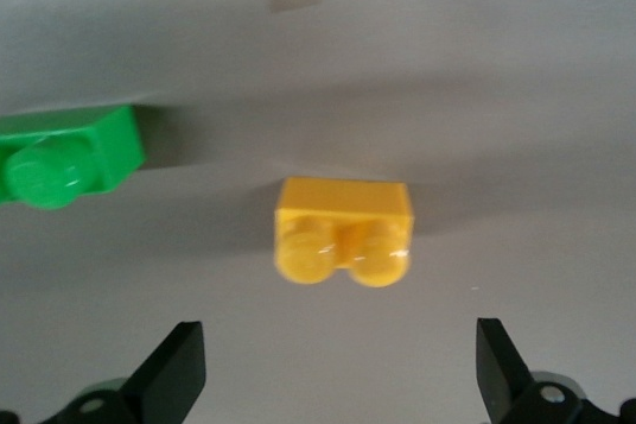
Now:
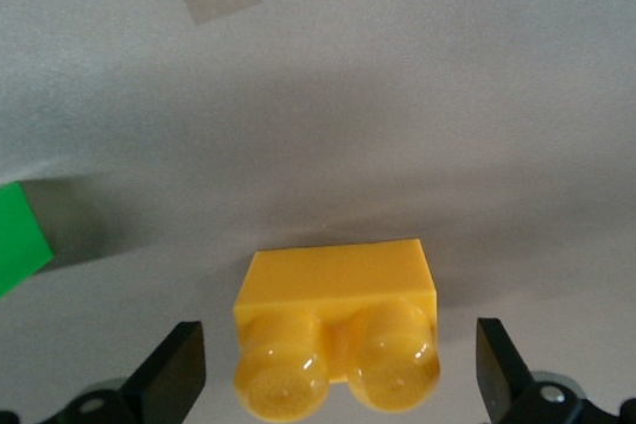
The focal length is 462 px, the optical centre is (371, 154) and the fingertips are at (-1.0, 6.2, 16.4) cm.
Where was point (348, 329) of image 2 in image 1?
[349, 233]
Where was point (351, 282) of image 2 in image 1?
[355, 204]
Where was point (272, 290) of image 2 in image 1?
[300, 202]
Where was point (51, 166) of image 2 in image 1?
[155, 97]
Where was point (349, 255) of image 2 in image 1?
[354, 187]
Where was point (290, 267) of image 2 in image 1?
[312, 190]
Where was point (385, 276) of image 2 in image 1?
[378, 203]
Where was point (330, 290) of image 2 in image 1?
[340, 207]
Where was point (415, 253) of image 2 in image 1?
[401, 192]
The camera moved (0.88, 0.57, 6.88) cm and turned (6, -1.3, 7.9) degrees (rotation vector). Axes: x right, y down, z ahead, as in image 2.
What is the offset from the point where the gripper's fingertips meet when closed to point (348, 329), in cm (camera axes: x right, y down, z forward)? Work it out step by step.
In image 1: (349, 233)
Lens distortion: small
Without the rotation = (349, 233) rotated by (-6, 1.3, -7.9) degrees = (374, 285)
Shift in y = 285 - 329 = -44 px
Pixels from centre = 285 - 154 = 131 px
Depth = (focal length * move down - pixels from centre * move ahead) / shift = (462 * 0.57 - 131 * 6.88) / (-44) = (263.34 - 901.28) / (-44) = -637.94 / (-44) = 14.5 cm
Right of the camera = (x - centre x) * depth / focal length = (348 - 371) * 14.5 / 462 = -0.7 cm
Down from the camera = (y - centre y) * depth / focal length = (329 - 154) * 14.5 / 462 = 5.5 cm
Offset = (right, down, depth) - fingertips = (-0.7, 5.5, 14.5) - (-1.0, 6.2, 16.4) = (0.3, -0.7, -1.9) cm
Between the fingers? yes
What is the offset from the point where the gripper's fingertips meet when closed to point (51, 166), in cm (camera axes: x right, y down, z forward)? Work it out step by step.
In image 1: (155, 97)
Lens distortion: small
Without the rotation = (155, 97) rotated by (-6, 1.3, -7.9) degrees = (166, 175)
Shift in x = 166 - 51 = 115 px
Pixels from centre = 166 - 371 = -205 px
Depth = (focal length * move right - pixels from centre * move ahead) / shift = (462 * 0.88 - (-205) * 6.88) / 115 = (406.56 - (-1410.4)) / 115 = 1816.96 / 115 = 15.8 cm
Right of the camera ≈ -11.1 cm
Down from the camera ≈ 0.4 cm
Offset = (right, down, depth) - fingertips = (-11.1, 0.4, 15.8) - (-1.0, 6.2, 16.4) = (-10.1, -5.8, -0.6) cm
Between the fingers? no
